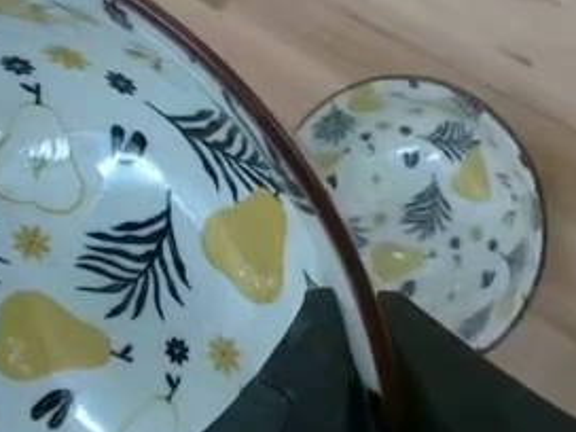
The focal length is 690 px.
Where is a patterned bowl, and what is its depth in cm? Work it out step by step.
Position in the image: (420, 157)
Edge pixels: (376, 79), (509, 330)
Apparent span = √((509 - 376)² + (330 - 79)²) = 284 px
Real span ≈ 11.3 cm
Depth = focal length · real span / apparent span = 690 · 11.3 / 284 = 27.5 cm
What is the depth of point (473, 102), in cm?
27.8
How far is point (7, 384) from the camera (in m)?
0.147
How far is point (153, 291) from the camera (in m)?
0.138
